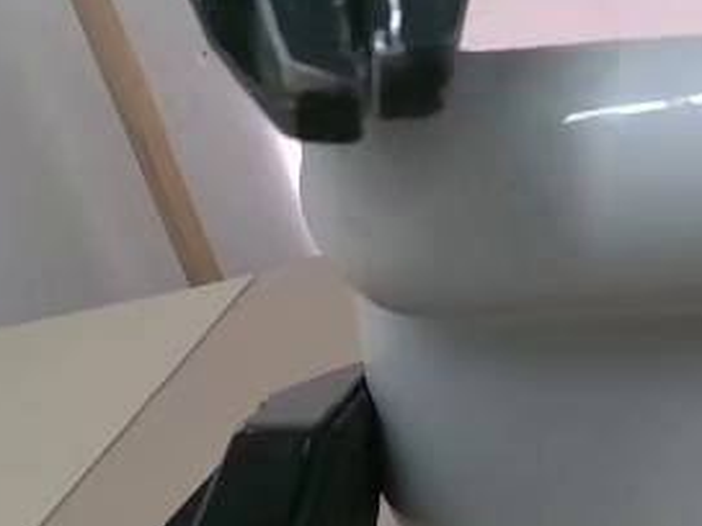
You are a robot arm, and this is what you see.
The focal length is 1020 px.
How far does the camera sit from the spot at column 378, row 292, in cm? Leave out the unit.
8.0
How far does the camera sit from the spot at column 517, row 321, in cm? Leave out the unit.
8.0
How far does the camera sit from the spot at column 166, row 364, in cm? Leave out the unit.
65.0
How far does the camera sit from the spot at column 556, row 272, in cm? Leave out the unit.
7.3
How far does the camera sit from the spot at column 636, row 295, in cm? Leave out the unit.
7.3
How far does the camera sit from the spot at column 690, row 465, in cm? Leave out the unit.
8.2
